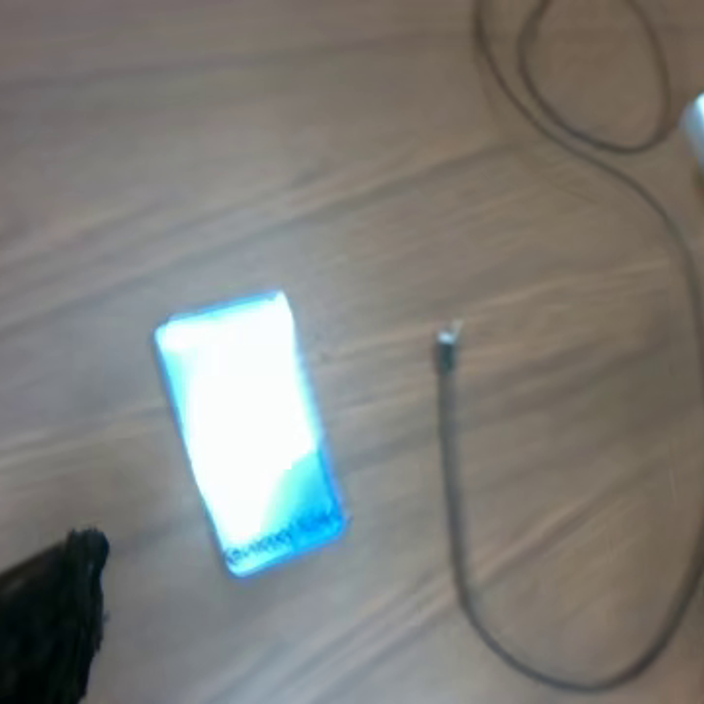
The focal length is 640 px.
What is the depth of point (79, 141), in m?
0.39
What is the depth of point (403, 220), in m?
0.46
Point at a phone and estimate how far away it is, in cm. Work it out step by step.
Position in the image: (227, 345)
Opposite edges: (217, 306), (285, 557)
Size in the image = sqrt((285 - 217)**2 + (557 - 306)**2) = 260 px
Actual size ~ 16.0 cm
Depth = focal length * actual size / size in the image = 640 * 16.0 / 260 = 39.4 cm
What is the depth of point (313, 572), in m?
0.40
